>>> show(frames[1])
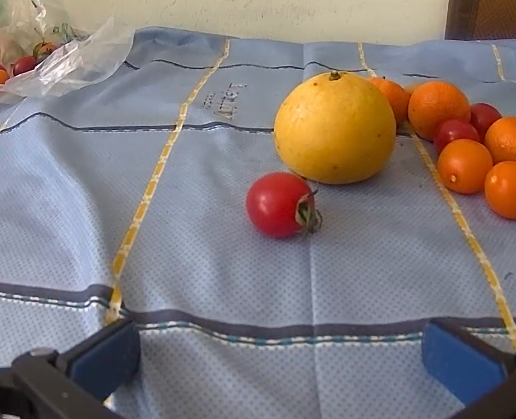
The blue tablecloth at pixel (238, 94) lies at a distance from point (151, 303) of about 8.9 inches.
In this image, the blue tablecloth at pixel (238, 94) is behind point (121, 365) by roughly 8.9 inches.
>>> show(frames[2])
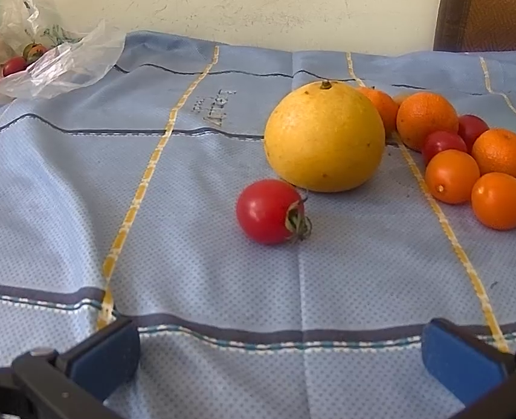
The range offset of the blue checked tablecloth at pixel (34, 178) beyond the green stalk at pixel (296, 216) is 2.0 inches.
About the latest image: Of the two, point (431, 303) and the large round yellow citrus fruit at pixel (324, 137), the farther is the large round yellow citrus fruit at pixel (324, 137).
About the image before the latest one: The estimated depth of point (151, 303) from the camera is 6.5 inches.
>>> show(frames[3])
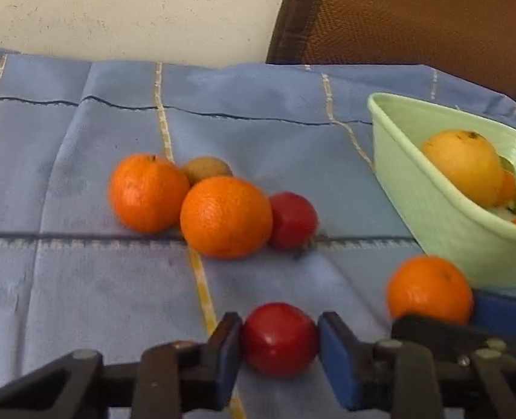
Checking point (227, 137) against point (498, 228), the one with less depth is point (498, 228).
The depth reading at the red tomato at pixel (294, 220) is 8.4 inches.
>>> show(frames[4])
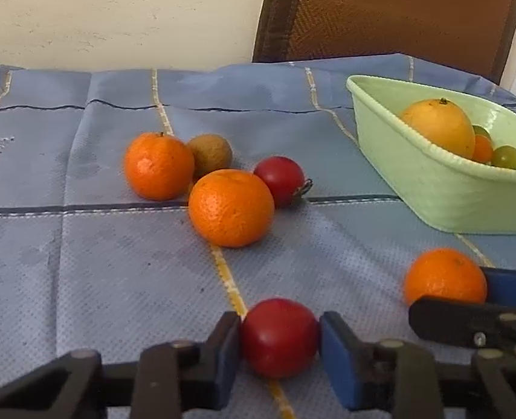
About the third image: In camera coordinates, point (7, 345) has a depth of 5.6 inches.
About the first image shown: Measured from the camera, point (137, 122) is 12.0 inches away.
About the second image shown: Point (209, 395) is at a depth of 5.2 inches.
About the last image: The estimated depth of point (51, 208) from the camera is 8.6 inches.
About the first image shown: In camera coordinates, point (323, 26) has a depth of 19.8 inches.
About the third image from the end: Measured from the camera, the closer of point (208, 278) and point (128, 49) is point (208, 278).
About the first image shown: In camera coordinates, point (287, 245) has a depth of 7.5 inches.
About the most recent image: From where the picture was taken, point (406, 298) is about 7.6 inches away.
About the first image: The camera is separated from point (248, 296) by 6.6 inches.
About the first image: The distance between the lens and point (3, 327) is 6.1 inches.
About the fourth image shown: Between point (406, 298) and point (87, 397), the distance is 6.0 inches.
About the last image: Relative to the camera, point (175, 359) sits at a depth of 3.7 inches.
